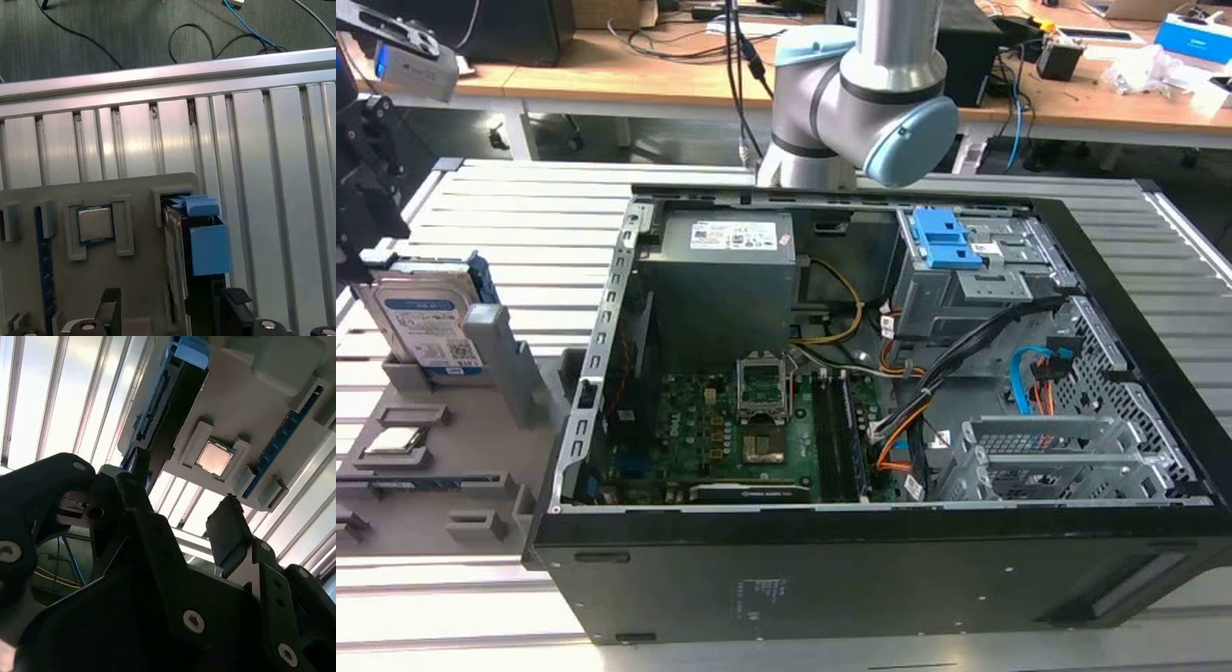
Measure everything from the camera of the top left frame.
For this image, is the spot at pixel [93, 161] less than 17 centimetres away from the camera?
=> no
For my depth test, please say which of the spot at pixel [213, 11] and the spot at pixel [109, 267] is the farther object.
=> the spot at pixel [213, 11]
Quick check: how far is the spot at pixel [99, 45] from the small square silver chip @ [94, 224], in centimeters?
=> 101.7 centimetres
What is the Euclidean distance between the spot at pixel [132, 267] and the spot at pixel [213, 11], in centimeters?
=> 113.7 centimetres
